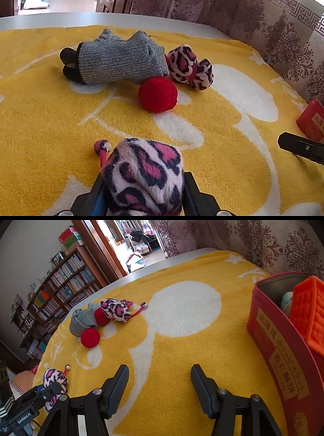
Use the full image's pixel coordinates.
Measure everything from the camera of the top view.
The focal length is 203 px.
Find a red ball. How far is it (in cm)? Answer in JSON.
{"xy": [158, 94], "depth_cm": 19.6}
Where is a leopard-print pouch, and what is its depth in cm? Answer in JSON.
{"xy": [142, 209], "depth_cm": 9.2}
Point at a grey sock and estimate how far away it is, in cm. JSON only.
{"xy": [118, 61], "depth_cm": 18.9}
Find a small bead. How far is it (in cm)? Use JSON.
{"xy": [102, 146], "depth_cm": 15.8}
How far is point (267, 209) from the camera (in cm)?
15.4
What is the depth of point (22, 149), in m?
0.15
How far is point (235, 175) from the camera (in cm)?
17.7
